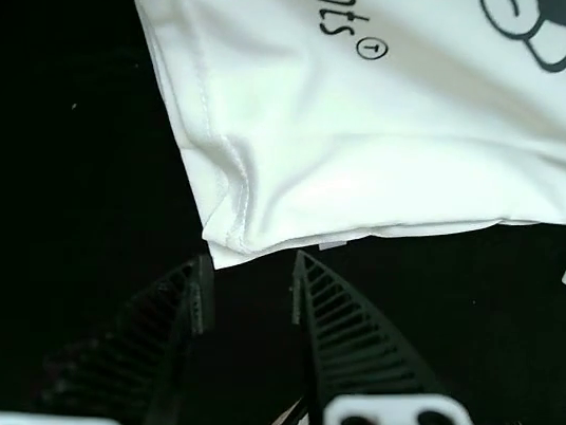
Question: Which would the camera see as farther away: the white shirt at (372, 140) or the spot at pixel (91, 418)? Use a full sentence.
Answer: In this photo, of the white shirt at (372, 140) and the spot at pixel (91, 418), the more distant one is the white shirt at (372, 140).

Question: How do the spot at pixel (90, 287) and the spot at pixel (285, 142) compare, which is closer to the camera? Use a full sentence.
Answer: Between the spot at pixel (90, 287) and the spot at pixel (285, 142), the one more in the foreground is the spot at pixel (285, 142).

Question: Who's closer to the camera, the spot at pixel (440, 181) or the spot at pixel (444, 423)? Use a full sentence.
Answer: Of the two, the spot at pixel (440, 181) and the spot at pixel (444, 423), the one nearest the camera is the spot at pixel (444, 423).

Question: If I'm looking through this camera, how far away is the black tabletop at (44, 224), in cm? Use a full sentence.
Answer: The distance from the camera to the black tabletop at (44, 224) comes out to 21.6 cm.

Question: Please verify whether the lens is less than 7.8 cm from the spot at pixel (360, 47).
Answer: no

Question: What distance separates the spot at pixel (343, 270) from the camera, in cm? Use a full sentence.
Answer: The spot at pixel (343, 270) has a depth from the camera of 23.6 cm.

